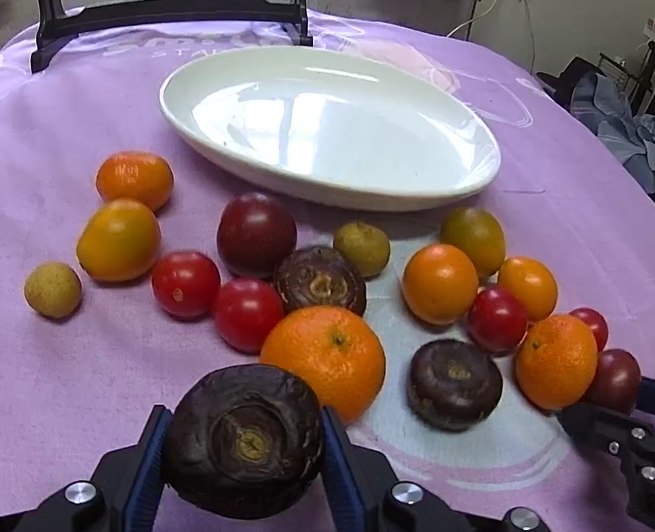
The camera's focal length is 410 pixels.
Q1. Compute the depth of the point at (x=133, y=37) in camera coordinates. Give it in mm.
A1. 441 mm from the camera.

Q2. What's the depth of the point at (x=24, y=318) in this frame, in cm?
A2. I'd say 14.8 cm.

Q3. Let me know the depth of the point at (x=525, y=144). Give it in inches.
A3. About 15.5 in.

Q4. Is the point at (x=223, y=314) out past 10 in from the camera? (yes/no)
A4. no

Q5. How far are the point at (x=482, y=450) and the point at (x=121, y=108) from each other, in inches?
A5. Estimated: 13.6 in.

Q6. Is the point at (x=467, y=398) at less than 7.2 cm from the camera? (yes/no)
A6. no

